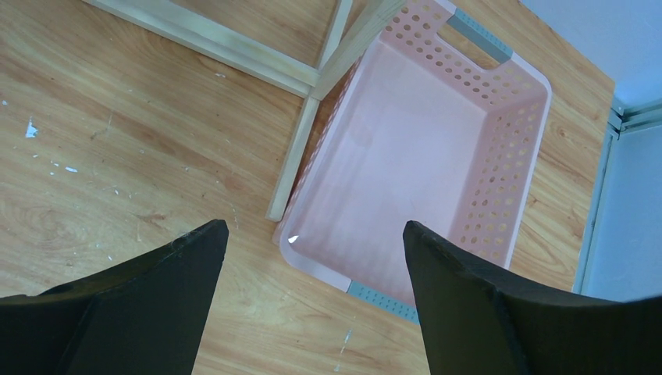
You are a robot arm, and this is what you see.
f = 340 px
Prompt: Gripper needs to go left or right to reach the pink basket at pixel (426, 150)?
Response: right

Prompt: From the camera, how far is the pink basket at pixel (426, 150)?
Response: about 15.7 inches

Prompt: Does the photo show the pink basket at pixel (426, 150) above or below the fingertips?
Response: above

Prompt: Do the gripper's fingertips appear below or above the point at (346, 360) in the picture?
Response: above

